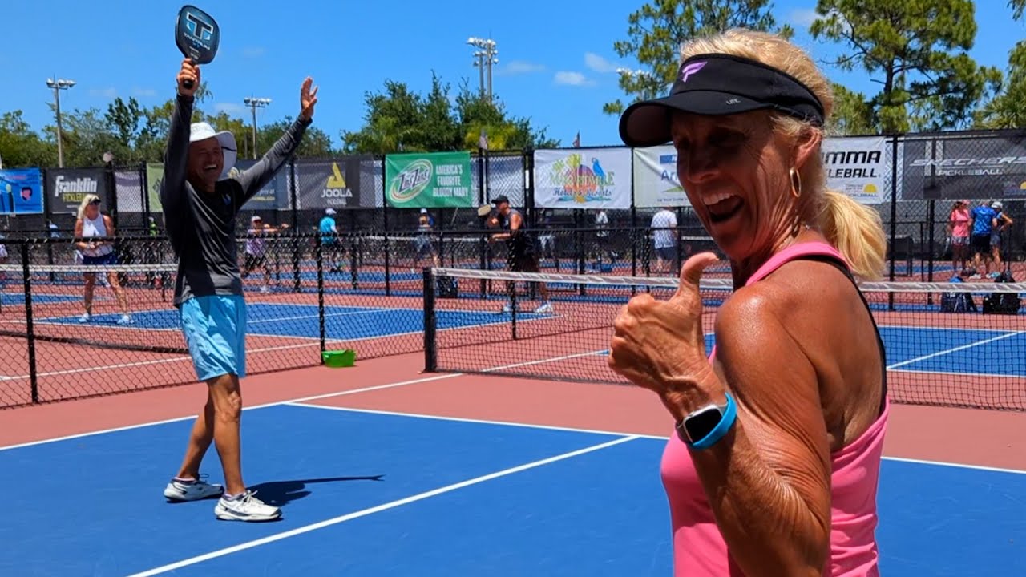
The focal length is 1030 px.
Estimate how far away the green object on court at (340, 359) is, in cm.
1183.6
